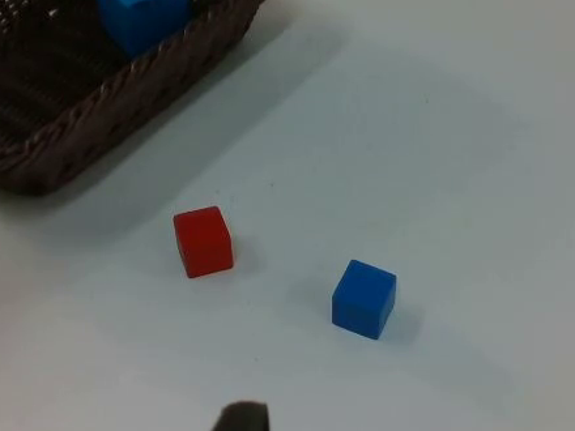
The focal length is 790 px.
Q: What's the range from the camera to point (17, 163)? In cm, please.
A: 46.1 cm.
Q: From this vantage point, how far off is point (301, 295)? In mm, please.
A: 472 mm.
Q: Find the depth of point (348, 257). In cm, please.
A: 49.1 cm.
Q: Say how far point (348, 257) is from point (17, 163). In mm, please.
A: 202 mm.
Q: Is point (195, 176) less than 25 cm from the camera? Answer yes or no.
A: No.
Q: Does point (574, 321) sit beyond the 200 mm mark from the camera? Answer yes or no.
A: Yes.
